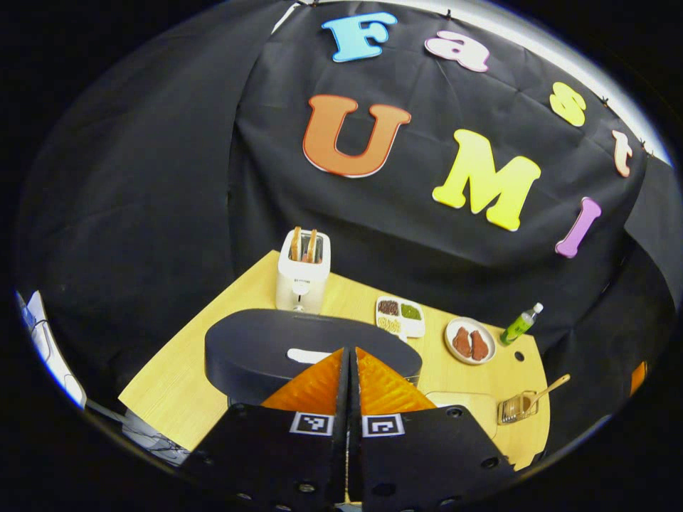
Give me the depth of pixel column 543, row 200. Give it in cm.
51.7

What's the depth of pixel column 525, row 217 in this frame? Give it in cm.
57.7

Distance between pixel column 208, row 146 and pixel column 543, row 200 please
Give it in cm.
112.9

